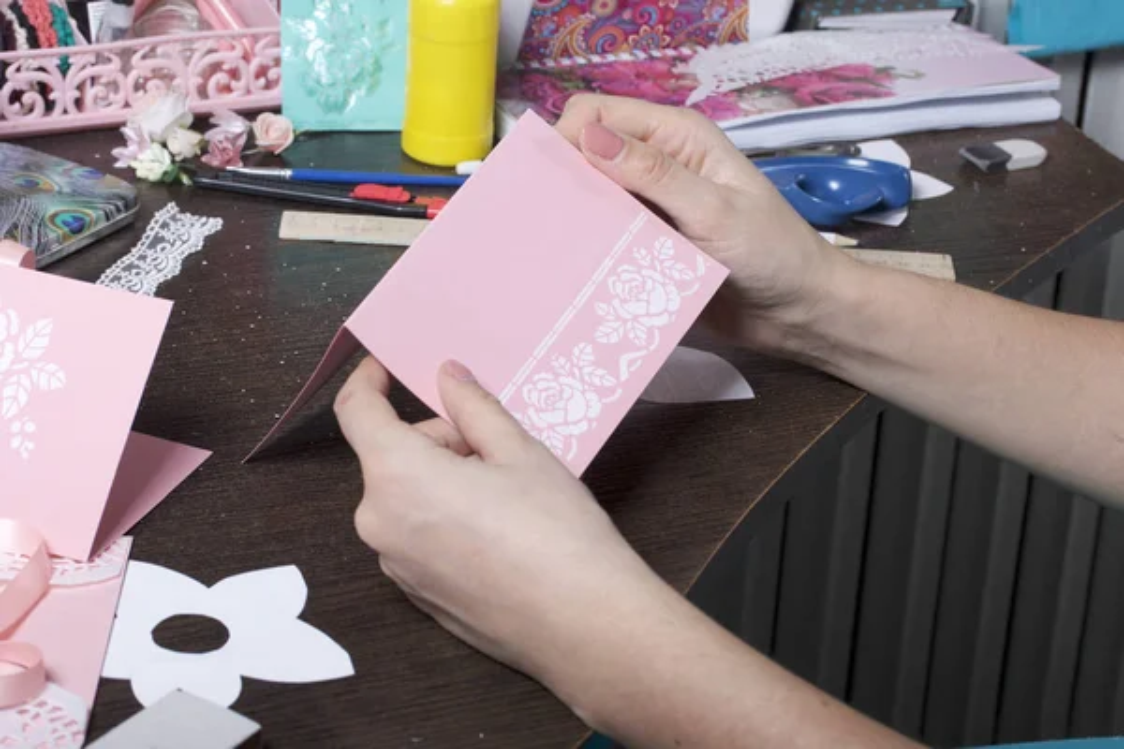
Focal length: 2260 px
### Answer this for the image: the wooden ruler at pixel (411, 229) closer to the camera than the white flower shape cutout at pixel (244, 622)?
no

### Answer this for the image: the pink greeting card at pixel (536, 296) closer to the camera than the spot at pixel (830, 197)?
yes

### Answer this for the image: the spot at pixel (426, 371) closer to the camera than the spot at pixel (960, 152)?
yes

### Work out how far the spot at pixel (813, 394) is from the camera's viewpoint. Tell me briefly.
Roughly 92.7 cm.

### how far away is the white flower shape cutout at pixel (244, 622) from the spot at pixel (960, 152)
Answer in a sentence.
My estimate is 50.3 cm.

